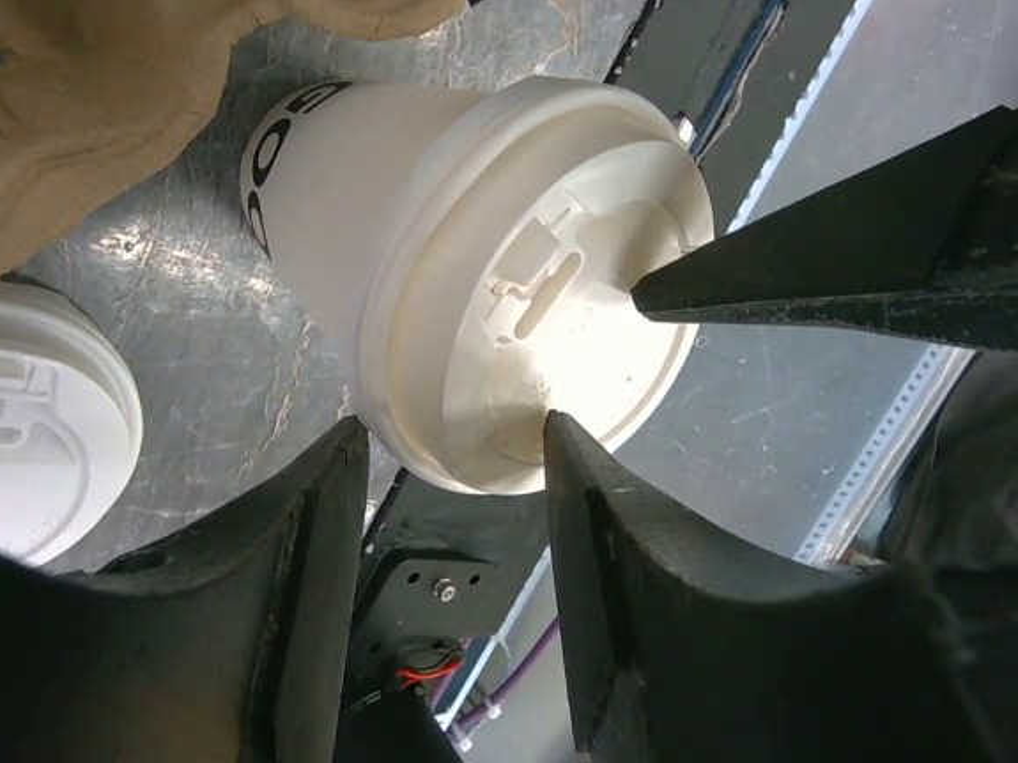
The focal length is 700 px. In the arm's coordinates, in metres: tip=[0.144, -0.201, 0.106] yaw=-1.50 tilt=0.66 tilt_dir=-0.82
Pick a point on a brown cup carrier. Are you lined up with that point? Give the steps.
Brown cup carrier: at (59, 41)
Going straight down, the gripper lands at: (453, 427)
Gap right in the image ≈ -0.052 m
Gap up in the image ≈ 0.074 m
Image right, in the arm's axes = (cos(yaw), sin(yaw)) = (cos(-1.50), sin(-1.50)) = (0.071, -0.997)
Image up, in the arm's axes = (-sin(yaw), cos(yaw)) = (0.997, 0.071)
Move = gap right × image right + gap up × image up = -0.052 × (0.071, -0.997) + 0.074 × (0.997, 0.071) = (0.070, 0.057) m
Goal = tip + move = (0.144, -0.201) + (0.070, 0.057) = (0.214, -0.144) m
Length of the move = √(0.070² + 0.057²) = 0.090 m
Lined up (within 0.02 m)? 0.090 ≥ 0.02, so no
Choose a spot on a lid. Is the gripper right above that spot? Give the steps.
Lid: at (519, 324)
Going straight down, the gripper lands at: (453, 427)
Gap right in the image ≈ 0.006 m
Gap up in the image ≈ 0.029 m
Image right, in the arm's axes = (cos(yaw), sin(yaw)) = (cos(-1.50), sin(-1.50)) = (0.071, -0.997)
Image up, in the arm's axes = (-sin(yaw), cos(yaw)) = (0.997, 0.071)
Move = gap right × image right + gap up × image up = 0.006 × (0.071, -0.997) + 0.029 × (0.997, 0.071) = (0.029, -0.004) m
Goal = tip + move = (0.144, -0.201) + (0.029, -0.004) = (0.173, -0.205) m
Length of the move = √(0.029² + (-0.004)²) = 0.029 m
Lined up (within 0.02 m)? 0.029 ≥ 0.02, so no
